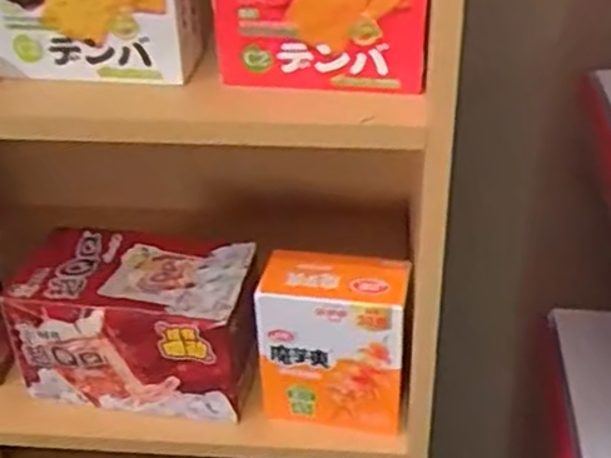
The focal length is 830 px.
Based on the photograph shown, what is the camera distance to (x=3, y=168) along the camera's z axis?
3.305ft

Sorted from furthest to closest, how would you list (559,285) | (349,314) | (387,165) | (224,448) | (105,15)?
(559,285), (387,165), (224,448), (349,314), (105,15)

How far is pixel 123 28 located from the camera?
59.5cm

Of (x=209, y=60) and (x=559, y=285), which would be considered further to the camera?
(x=559, y=285)

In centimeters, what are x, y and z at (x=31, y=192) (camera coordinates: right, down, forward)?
(-34.3, -4.6, 104.0)

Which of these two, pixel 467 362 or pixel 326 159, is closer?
pixel 326 159

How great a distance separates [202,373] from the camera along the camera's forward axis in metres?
0.72

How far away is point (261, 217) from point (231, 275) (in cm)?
30.8

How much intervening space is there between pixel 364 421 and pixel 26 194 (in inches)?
21.80

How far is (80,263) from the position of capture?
2.511 ft

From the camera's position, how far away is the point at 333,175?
0.94m

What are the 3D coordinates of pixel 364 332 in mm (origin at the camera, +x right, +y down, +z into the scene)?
(49, 85, 675)

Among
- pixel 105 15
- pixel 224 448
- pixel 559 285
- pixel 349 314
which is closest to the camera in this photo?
pixel 105 15

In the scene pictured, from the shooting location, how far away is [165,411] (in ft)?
2.49

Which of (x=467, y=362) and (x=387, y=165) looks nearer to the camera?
(x=387, y=165)

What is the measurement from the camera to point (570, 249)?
119.7 cm

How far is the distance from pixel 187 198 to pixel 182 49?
44.1cm

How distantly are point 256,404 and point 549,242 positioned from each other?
0.63 m

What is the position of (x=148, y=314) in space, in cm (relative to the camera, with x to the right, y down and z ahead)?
(-13.3, 7.3, 70.0)

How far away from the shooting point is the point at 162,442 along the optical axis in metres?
0.74

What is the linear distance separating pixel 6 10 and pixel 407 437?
0.47 meters

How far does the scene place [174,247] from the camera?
77.7 cm

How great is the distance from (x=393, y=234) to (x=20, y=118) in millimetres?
552
